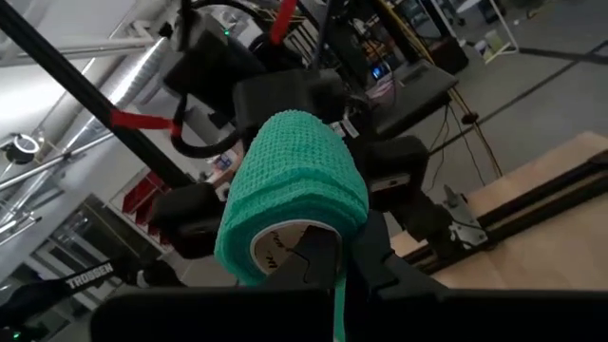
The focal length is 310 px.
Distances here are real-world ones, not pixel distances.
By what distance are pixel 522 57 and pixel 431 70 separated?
246.5 centimetres

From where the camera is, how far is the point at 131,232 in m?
5.117

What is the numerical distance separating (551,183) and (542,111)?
6.100 ft

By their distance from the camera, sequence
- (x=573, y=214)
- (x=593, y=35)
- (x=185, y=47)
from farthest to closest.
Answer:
1. (x=593, y=35)
2. (x=573, y=214)
3. (x=185, y=47)

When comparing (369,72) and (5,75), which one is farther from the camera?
(5,75)

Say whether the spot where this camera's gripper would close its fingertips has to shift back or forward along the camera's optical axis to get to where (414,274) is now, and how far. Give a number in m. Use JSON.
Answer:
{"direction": "back", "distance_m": 0.047}

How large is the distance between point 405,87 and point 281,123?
1118 millimetres

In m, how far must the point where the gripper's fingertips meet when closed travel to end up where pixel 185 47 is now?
0.180

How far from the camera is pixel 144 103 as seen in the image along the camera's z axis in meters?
4.920

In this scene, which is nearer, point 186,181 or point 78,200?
point 186,181

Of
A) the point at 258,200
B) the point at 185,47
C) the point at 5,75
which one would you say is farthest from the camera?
the point at 5,75

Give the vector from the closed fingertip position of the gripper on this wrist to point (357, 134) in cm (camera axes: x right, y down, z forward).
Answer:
(8.0, -8.6, 43.4)

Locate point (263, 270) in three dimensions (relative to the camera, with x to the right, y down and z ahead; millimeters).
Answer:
(-14, 33, 103)

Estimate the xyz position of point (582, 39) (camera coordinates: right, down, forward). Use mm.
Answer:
(2180, -1052, 2398)

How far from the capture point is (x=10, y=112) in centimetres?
350.0

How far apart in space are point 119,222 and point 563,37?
618.2 centimetres

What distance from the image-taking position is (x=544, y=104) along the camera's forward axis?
2.120 meters

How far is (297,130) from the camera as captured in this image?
113mm

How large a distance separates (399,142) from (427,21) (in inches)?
177.31

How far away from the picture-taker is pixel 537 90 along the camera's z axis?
2292mm

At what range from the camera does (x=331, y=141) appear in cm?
11.3

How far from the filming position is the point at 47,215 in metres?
4.779

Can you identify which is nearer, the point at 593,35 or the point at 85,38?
the point at 593,35

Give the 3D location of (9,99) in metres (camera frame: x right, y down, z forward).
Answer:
(-3.247, -0.805, 3.330)

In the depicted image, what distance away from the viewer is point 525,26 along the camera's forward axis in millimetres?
3285

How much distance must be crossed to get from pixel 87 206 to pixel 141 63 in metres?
2.469

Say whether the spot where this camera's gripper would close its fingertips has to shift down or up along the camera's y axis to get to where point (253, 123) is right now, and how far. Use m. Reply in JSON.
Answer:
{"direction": "up", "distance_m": 0.049}
